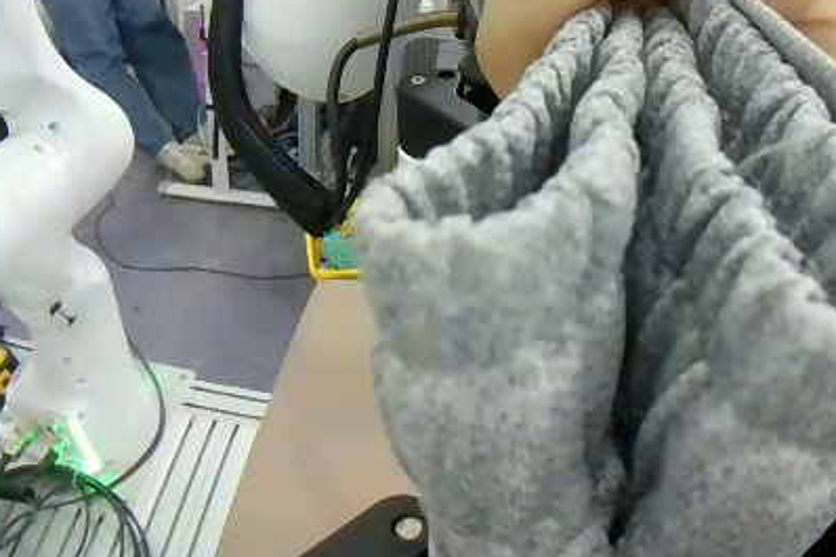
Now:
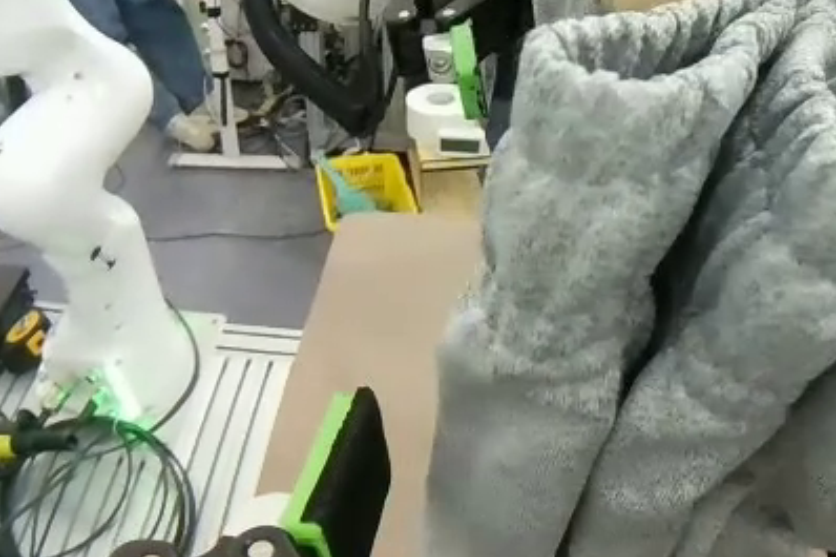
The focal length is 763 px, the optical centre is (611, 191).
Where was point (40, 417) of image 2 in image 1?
[1, 461]
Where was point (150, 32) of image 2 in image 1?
[147, 56]
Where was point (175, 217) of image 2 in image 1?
[159, 248]
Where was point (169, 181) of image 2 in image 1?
[156, 209]
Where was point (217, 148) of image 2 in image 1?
[207, 180]
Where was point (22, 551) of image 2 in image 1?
out of view
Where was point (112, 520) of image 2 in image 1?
out of view
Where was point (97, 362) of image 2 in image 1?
[58, 413]
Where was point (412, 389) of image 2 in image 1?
[376, 476]
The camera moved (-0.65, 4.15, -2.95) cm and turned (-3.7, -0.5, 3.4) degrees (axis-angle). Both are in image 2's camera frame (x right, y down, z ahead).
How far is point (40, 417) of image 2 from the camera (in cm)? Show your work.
Same point in image 1: (1, 461)
Lens distortion: too large to triangulate
Depth ≈ 63.3 cm
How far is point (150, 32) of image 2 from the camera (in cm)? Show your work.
Same point in image 1: (147, 56)
Lens distortion: too large to triangulate
Depth ≈ 237.1 cm
